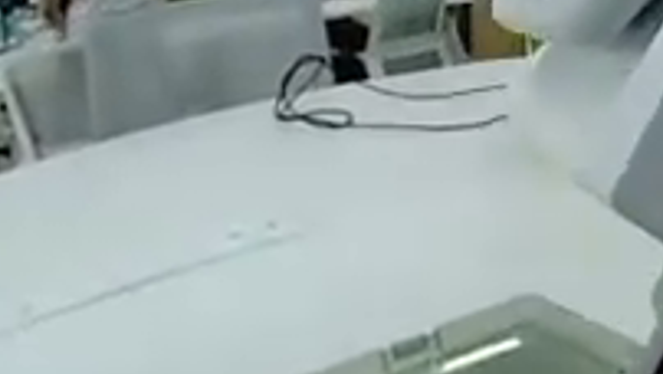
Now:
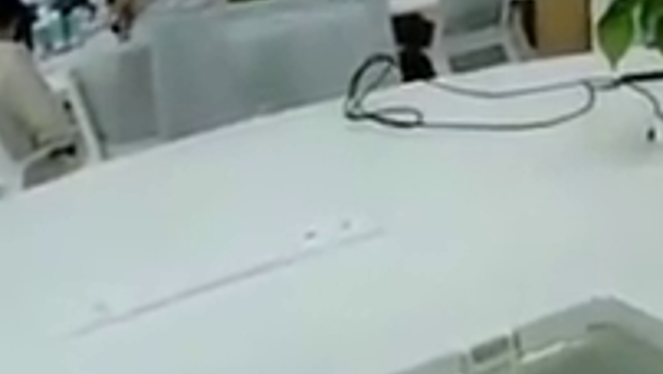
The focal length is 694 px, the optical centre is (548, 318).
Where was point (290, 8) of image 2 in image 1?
[226, 9]
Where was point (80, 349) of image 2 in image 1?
[3, 349]
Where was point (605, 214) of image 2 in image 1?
[533, 215]
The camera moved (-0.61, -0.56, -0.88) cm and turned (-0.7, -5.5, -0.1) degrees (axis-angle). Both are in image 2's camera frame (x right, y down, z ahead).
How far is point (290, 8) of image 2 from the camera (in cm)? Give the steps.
Same point in image 1: (226, 9)
Lens distortion: too large to triangulate
Depth ≈ 107.2 cm
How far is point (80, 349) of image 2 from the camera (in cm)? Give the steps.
Same point in image 1: (3, 349)
Lens distortion: too large to triangulate
Depth ≈ 43.6 cm
